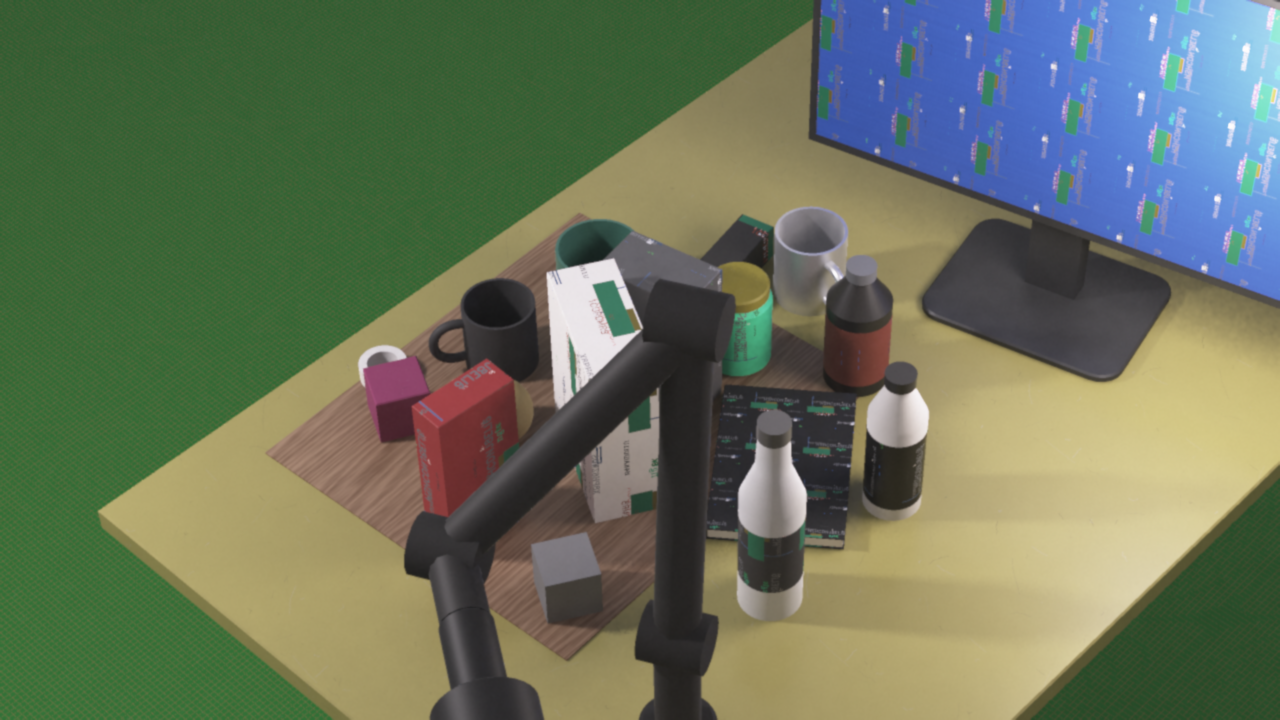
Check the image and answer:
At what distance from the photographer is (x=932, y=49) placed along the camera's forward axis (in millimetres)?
2427

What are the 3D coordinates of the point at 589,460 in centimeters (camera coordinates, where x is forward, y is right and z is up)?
(231.2, -4.7, -9.3)

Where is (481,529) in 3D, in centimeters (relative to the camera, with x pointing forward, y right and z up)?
(192.8, -12.3, -13.1)

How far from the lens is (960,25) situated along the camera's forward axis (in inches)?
94.07

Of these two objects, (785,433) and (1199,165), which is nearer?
(785,433)

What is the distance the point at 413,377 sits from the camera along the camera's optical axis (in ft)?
7.96

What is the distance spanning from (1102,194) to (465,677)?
2.971 feet

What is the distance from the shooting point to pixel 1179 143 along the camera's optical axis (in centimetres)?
233.8

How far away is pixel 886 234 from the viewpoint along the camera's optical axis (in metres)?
2.64

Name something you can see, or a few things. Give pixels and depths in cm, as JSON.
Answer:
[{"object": "monitor", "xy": [1069, 153], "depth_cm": 241.8}, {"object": "bottle", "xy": [771, 525], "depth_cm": 218.2}]

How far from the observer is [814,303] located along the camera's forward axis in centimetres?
254.5

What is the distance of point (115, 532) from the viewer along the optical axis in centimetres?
238.6

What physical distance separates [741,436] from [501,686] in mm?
643

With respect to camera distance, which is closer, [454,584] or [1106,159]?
[454,584]

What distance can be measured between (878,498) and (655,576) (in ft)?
1.26

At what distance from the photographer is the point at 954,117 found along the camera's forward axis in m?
2.47

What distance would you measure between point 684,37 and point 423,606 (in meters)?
2.25

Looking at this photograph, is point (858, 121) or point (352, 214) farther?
point (352, 214)
